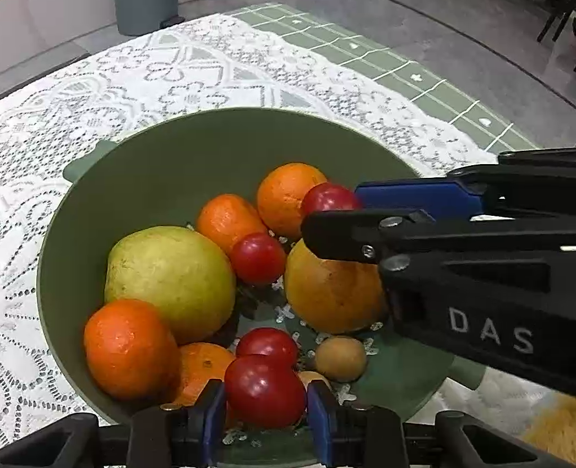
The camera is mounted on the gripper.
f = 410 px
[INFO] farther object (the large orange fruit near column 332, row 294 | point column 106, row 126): Point column 106, row 126.
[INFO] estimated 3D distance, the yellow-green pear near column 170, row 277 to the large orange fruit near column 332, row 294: 7.9 centimetres.
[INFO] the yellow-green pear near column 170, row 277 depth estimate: 18.6 centimetres.
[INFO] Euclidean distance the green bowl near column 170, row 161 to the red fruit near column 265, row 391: 14.7 centimetres.
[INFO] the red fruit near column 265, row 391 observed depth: 13.8 centimetres.
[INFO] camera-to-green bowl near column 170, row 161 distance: 23.0 centimetres.
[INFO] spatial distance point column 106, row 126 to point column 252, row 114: 18.5 centimetres.
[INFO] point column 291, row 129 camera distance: 24.3 centimetres.
